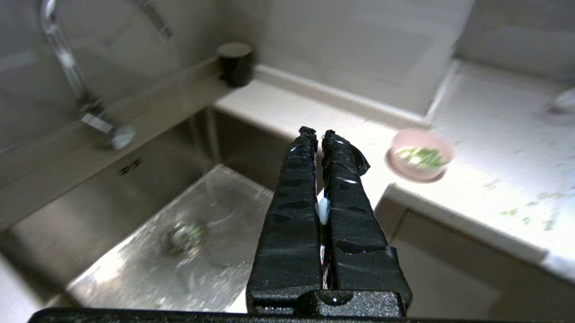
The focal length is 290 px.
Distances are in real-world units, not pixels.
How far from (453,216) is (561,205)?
204mm

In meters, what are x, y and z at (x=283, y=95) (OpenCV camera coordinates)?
(-0.017, -0.188, 0.786)

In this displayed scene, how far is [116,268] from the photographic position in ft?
2.137

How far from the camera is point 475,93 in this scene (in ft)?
2.708

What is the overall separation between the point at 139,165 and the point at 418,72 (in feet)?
2.097

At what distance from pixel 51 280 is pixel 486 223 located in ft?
2.705

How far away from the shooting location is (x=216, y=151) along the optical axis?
0.856 metres

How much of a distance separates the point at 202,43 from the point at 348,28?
1.356 feet

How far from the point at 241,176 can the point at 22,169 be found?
1.575 ft

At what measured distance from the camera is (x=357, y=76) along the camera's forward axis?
69.1cm

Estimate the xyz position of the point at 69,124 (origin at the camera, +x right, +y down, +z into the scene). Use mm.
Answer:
(-454, -87, 597)

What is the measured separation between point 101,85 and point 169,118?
15.4cm

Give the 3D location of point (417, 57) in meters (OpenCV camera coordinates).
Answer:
(0.259, -0.222, 0.594)

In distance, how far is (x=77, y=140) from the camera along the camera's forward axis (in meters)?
0.609

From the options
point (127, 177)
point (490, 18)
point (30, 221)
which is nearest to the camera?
point (30, 221)

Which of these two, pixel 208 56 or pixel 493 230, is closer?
pixel 493 230

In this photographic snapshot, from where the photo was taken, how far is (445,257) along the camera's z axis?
615 millimetres

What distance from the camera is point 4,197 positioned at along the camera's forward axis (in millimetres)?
523

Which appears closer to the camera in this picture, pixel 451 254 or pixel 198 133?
pixel 451 254

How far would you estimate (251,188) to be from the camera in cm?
83.1

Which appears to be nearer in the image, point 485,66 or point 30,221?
point 30,221

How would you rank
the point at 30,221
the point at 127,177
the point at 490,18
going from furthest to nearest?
the point at 490,18
the point at 127,177
the point at 30,221

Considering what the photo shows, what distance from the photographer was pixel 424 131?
621 mm
